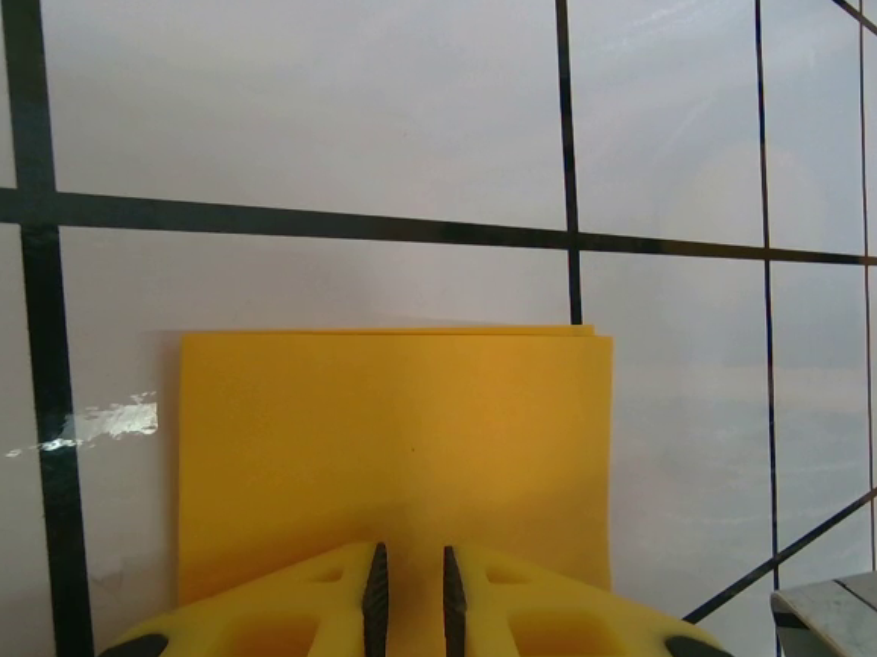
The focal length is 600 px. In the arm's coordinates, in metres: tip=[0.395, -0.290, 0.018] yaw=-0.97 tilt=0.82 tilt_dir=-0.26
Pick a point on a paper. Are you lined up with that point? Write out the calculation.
Paper: at (396, 442)
Going straight down, the gripper lands at: (397, 563)
Gap right in the picture ≈ -0.001 m
Gap up in the picture ≈ 0.020 m
Picture right, in the arm's axes = (cos(yaw), sin(yaw)) = (cos(-0.97), sin(-0.97)) = (0.565, -0.825)
Picture up, in the arm's axes = (-sin(yaw), cos(yaw)) = (0.825, 0.565)
Move = gap right × picture right + gap up × picture up = -0.001 × (0.565, -0.825) + 0.020 × (0.825, 0.565) = (0.016, 0.012) m
Goal = tip + move = (0.395, -0.290) + (0.016, 0.012) = (0.411, -0.278) m
Distance to move = √(0.016² + 0.012²) = 0.02000 m
Lined up (within 0.02 m)? 0.02000 ≥ 0.02, so no
